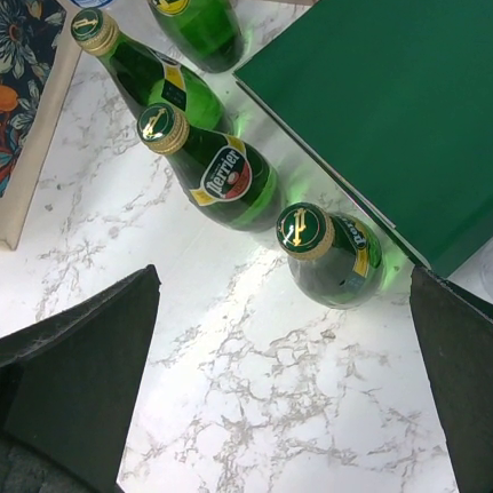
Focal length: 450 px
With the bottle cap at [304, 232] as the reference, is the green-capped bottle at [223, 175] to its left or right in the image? Left
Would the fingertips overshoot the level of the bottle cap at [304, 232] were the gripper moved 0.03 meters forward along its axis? No
